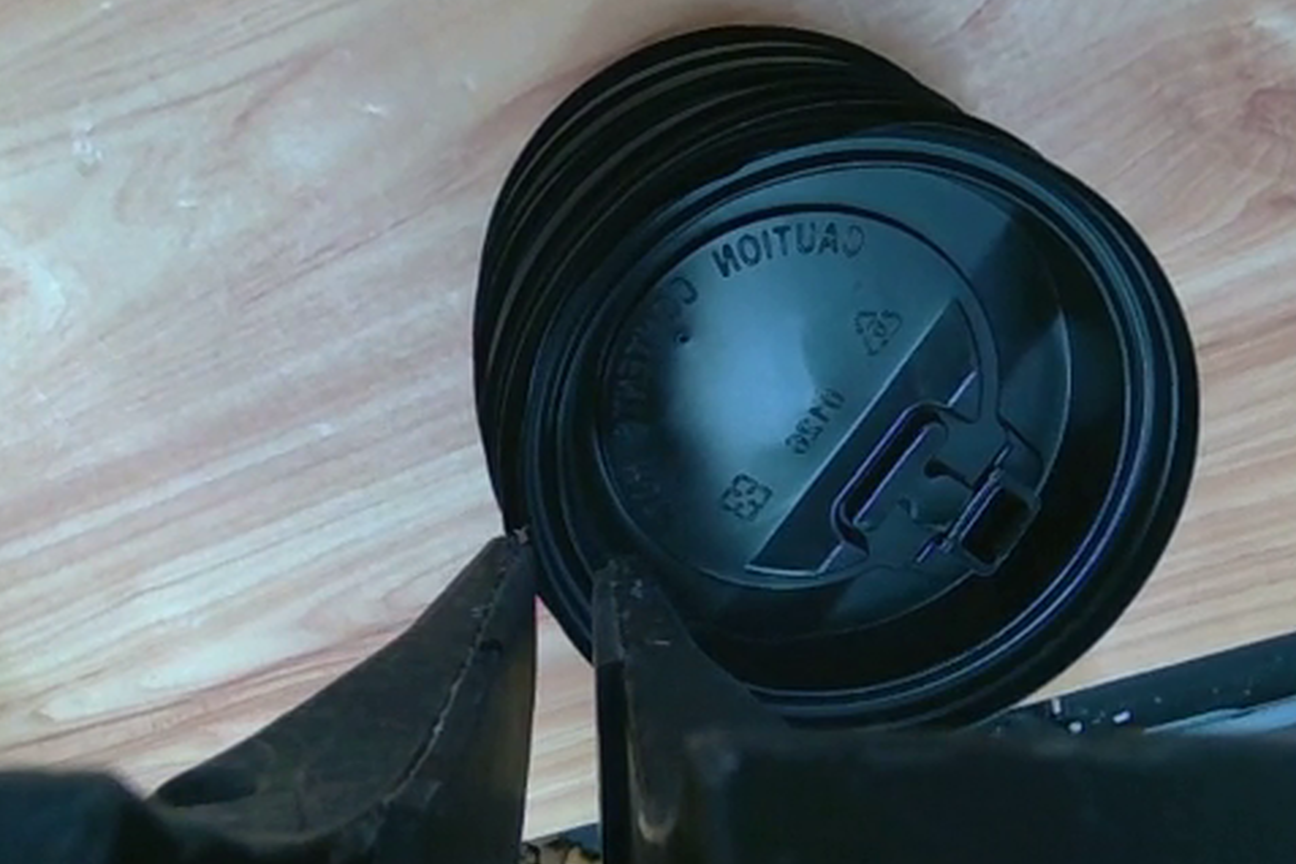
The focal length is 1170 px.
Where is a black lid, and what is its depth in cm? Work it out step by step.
Position in the image: (838, 360)
Endpoints: (485, 265), (1179, 502)
Size in the image = sqrt((1179 - 485)**2 + (502 - 265)**2) = 733 px
Physical size ~ 10.8 cm
Distance from the camera = focal length * physical size / size in the image = 1170 * 10.8 / 733 = 17.2 cm
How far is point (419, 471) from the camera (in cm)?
25.0
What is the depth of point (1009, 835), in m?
0.03
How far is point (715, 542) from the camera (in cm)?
17.6
